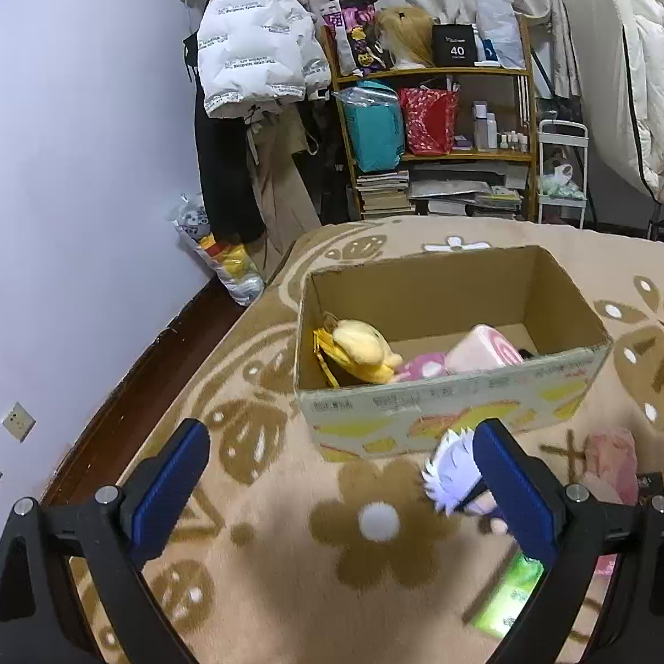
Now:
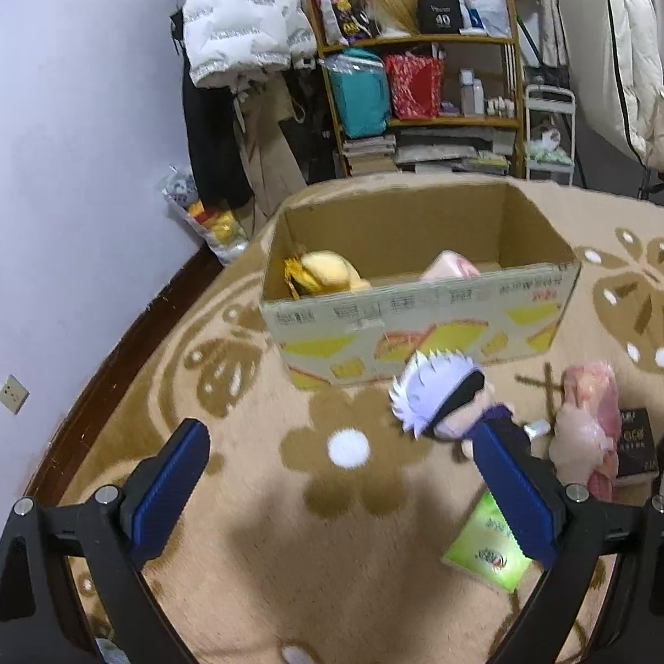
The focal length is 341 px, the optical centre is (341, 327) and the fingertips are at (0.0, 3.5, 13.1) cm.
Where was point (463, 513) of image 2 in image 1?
[488, 580]
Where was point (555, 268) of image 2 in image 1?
[588, 350]
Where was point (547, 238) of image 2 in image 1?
[578, 310]
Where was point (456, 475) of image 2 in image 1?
[483, 546]
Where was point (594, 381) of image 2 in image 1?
[615, 451]
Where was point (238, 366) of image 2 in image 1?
[262, 430]
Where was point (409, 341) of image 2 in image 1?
[442, 422]
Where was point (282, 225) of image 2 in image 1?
[310, 290]
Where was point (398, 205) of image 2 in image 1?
[427, 271]
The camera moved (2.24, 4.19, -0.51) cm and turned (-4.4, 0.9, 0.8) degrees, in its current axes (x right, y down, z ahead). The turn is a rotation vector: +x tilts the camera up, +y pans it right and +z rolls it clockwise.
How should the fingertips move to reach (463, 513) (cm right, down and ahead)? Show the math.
Match in image 1: (488, 580)
Lens distortion: too large to triangulate
Depth by eye ≈ 20.2 cm
Right of the camera ≈ 8.5 cm
Down from the camera ≈ 13.1 cm
Offset = (right, down, depth) − fingertips = (8.5, 13.1, 20.2) − (0.0, 3.5, 13.1) = (8.5, 9.6, 7.1) cm
If I closed now, would that point be between the fingertips? no
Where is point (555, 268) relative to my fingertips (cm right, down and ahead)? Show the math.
Match in image 1: (588, 350)
Lens distortion: too large to triangulate
Depth by eye ≈ 21.0 cm
Right of the camera ≈ 15.5 cm
Down from the camera ≈ -4.3 cm
Offset = (right, down, depth) − fingertips = (15.5, -4.3, 21.0) − (0.0, 3.5, 13.1) = (15.5, -7.8, 7.9) cm
If I closed now, would that point be between the fingertips? no
